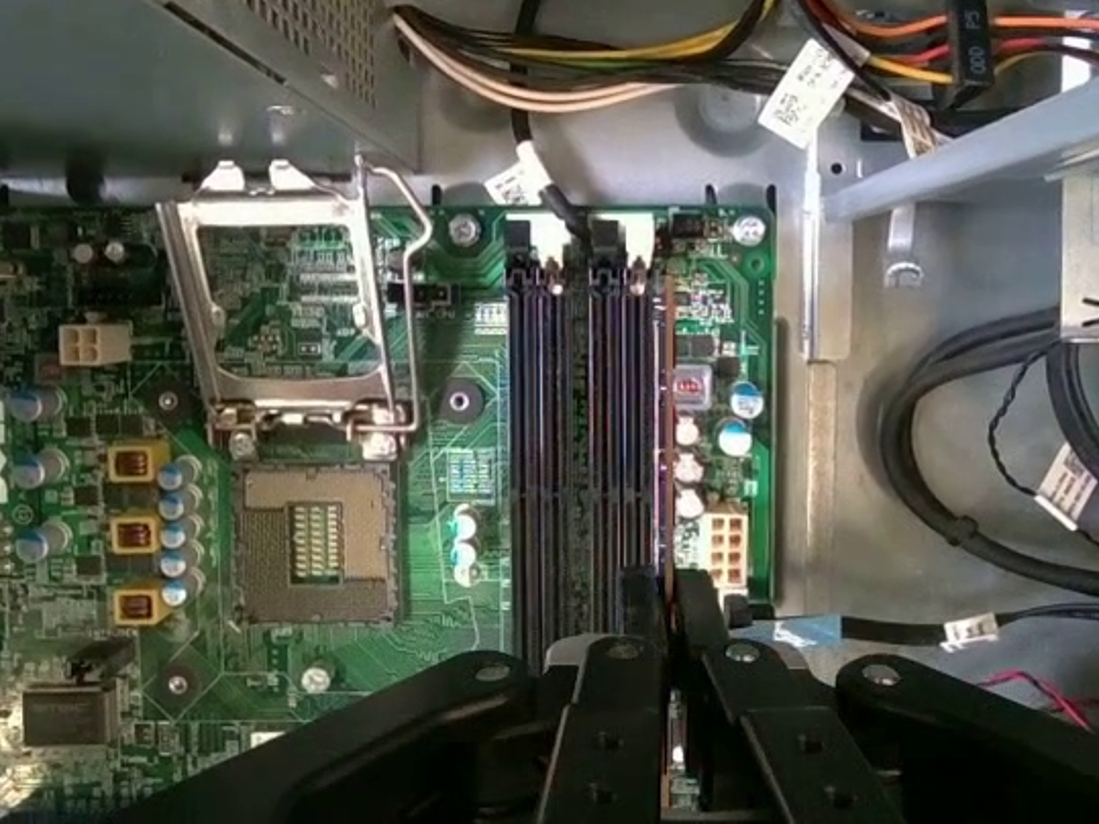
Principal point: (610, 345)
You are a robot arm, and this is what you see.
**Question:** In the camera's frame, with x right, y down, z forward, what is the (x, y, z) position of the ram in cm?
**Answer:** 1.1, 2.3, 20.1

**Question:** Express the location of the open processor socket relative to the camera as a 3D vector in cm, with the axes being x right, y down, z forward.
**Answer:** -7.6, 5.0, 20.6

